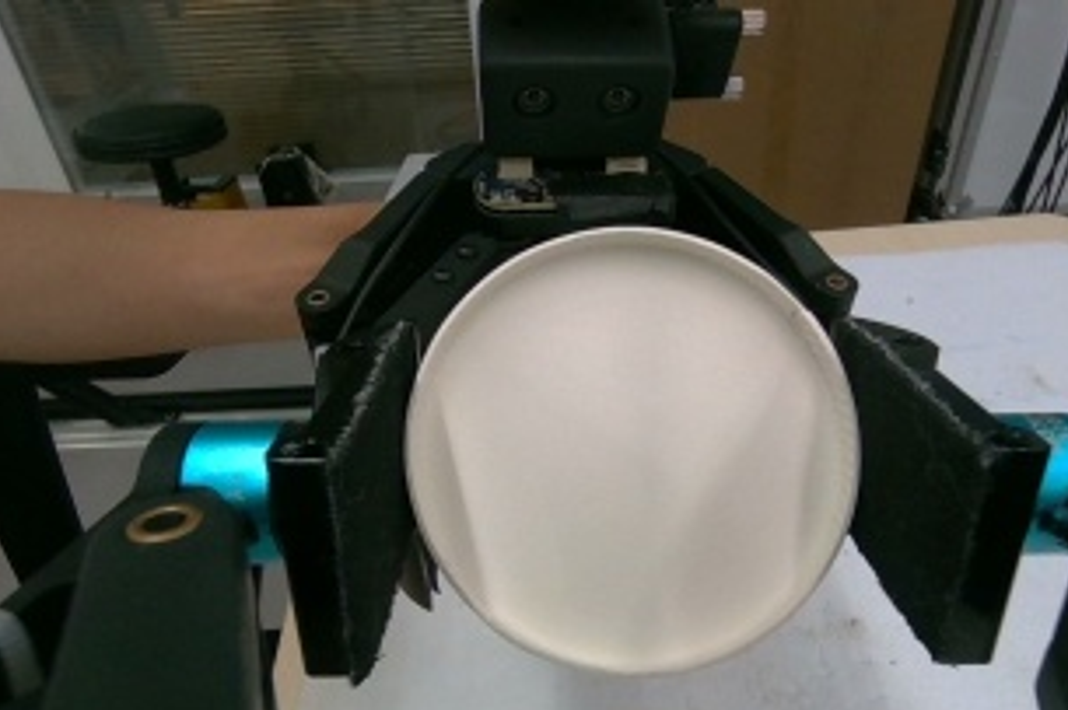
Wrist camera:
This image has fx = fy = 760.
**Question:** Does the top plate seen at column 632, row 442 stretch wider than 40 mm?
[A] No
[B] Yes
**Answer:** B

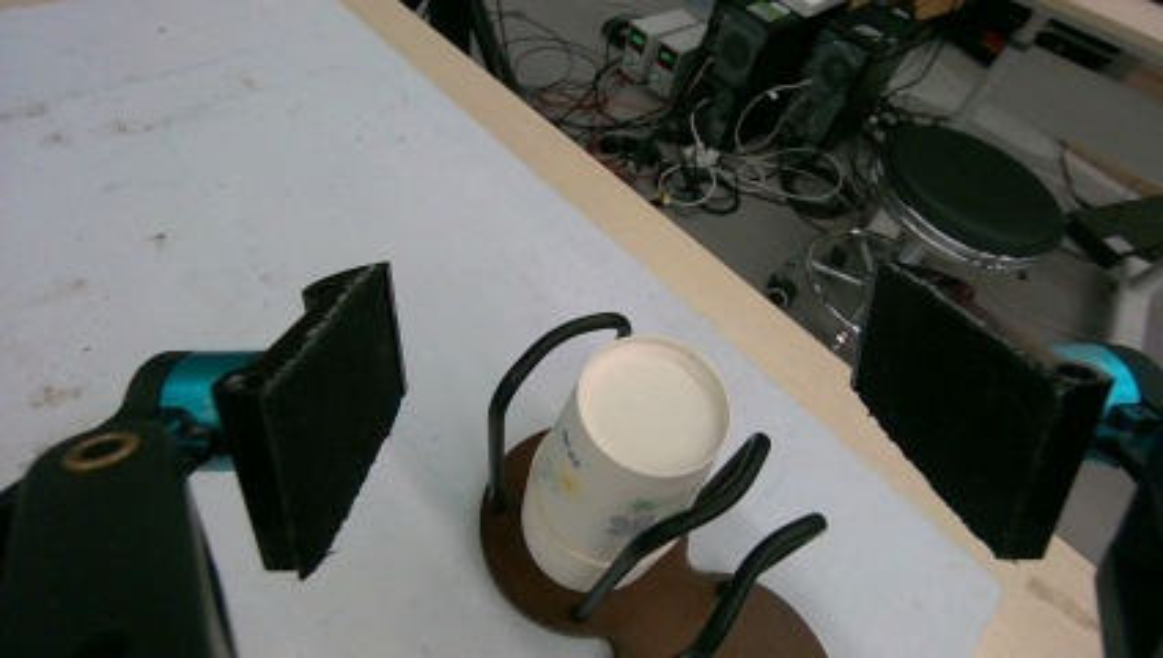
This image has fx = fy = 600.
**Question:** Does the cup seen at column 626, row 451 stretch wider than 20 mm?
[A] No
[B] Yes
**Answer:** B

